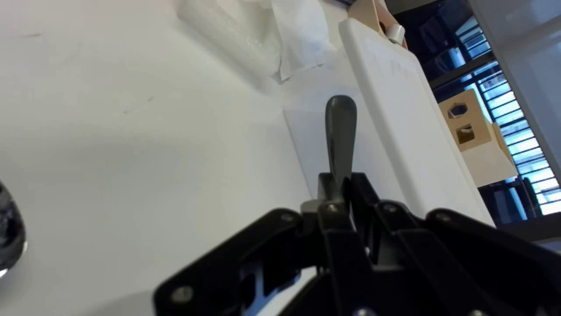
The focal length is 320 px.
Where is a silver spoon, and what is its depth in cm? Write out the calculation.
Pixel: (342, 123)
Edges: (327, 142), (354, 142)
Size in pixels = 354 − 327 = 27 px
Real size ≈ 1.5 cm
Distance = focal length × real size ÷ size in pixels = 320 × 1.5 ÷ 27 = 17.8 cm
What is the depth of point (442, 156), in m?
0.373
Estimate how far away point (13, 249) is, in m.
0.153
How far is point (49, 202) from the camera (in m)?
0.186
